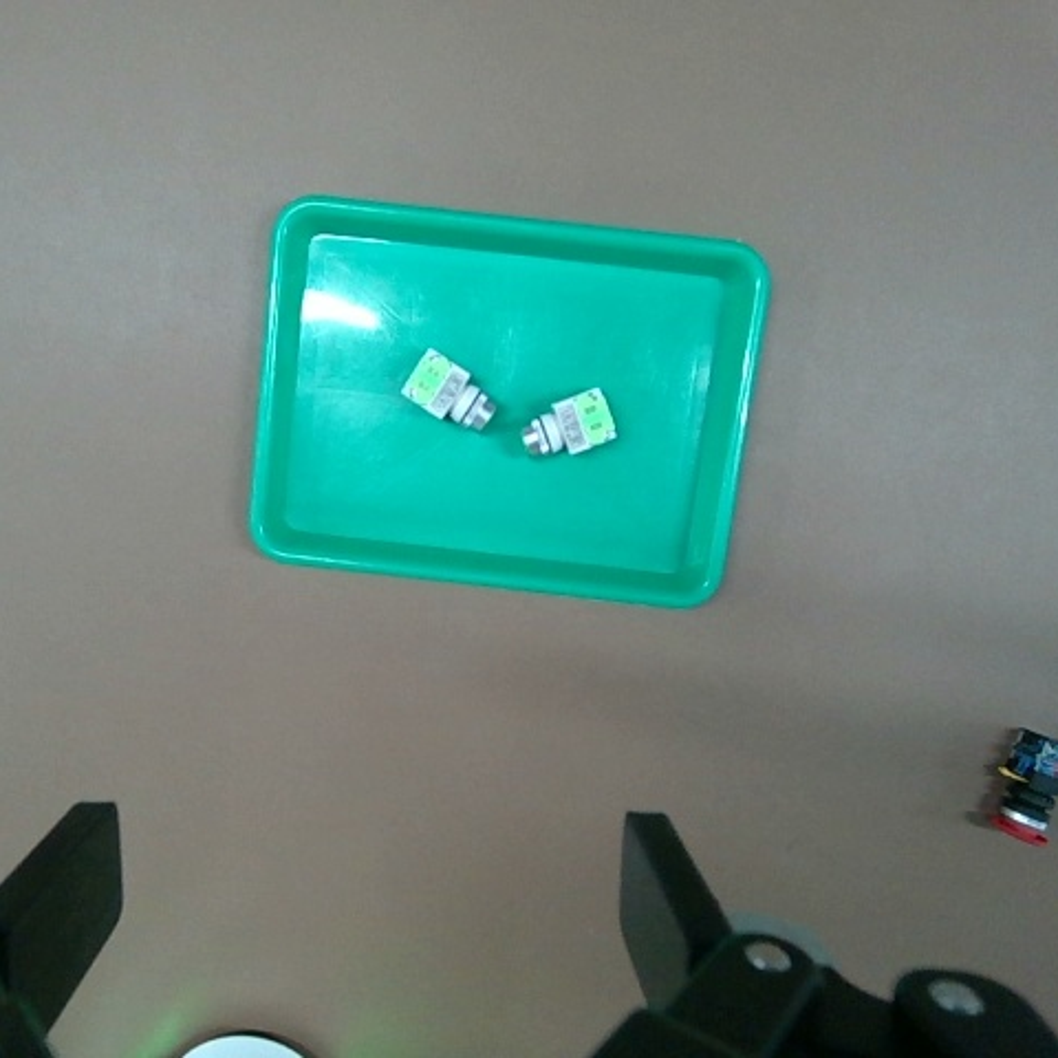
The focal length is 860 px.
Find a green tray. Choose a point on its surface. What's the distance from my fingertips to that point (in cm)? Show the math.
Where the fingertips would meet: pixel (372, 861), depth ~ 16.4 cm
Green tray: pixel (554, 309), depth ~ 60.2 cm
Forward = object depth - fingertip depth = 60.2 - 16.4 = 43.8 cm
Right of the fingertips ~ 10.1 cm
Down from the fingertips ~ -22.3 cm
Distance = sqrt(forward**2 + right**2 + down**2) = sqrt(43.8**2 + 10.1**2 + (-22.3)**2) = 50.2 cm
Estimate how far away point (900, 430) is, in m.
0.61
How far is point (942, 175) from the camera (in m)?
0.58
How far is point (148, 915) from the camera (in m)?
0.69
